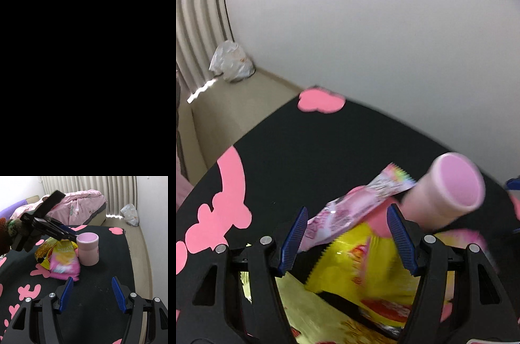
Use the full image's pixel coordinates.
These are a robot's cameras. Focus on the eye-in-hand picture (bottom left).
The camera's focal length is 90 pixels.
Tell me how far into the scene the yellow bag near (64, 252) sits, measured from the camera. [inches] 7.9 in.
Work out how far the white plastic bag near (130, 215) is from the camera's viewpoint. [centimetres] 137.4 cm.
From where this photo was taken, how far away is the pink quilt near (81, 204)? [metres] 0.678 m.
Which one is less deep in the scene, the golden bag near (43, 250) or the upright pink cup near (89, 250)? The upright pink cup.
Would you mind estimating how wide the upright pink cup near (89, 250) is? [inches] 1.8 in.
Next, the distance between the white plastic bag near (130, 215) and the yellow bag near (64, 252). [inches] 63.4 in.
